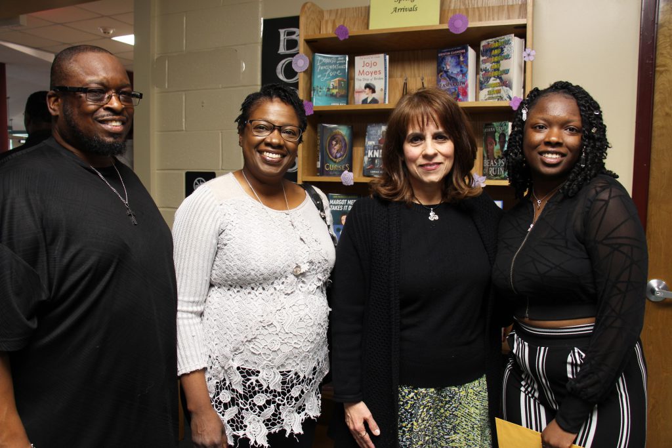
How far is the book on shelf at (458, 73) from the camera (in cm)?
222.9
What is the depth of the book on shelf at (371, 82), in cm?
234.6
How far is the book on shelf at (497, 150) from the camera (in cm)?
219.7
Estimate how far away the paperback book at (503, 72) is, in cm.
211.3
